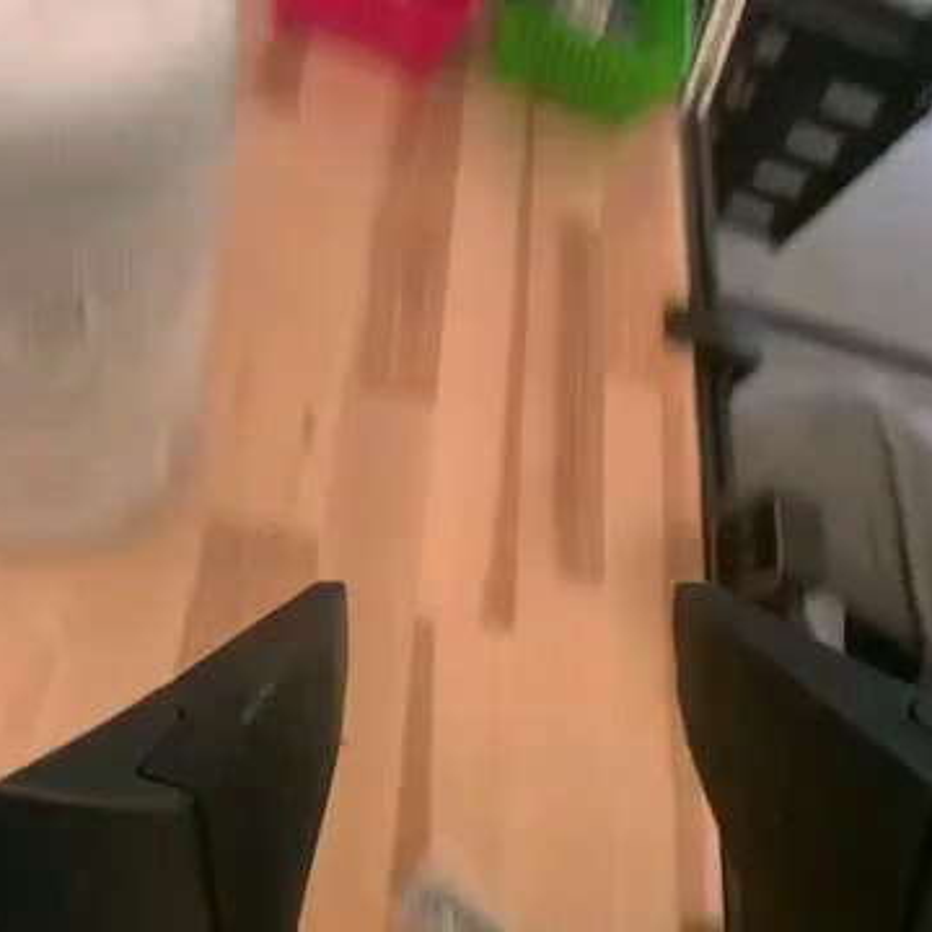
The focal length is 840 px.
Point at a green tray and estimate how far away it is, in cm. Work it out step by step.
Pixel: (607, 76)
Opposite edges: (495, 60), (687, 60)
Size in the image = 687 − 495 = 192 px
True size ≈ 10.7 cm
Depth = focal length × true size ÷ size in the image = 840 × 10.7 ÷ 192 = 46.8 cm
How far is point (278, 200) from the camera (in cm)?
40.9
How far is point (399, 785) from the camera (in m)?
0.320
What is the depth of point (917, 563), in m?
0.691
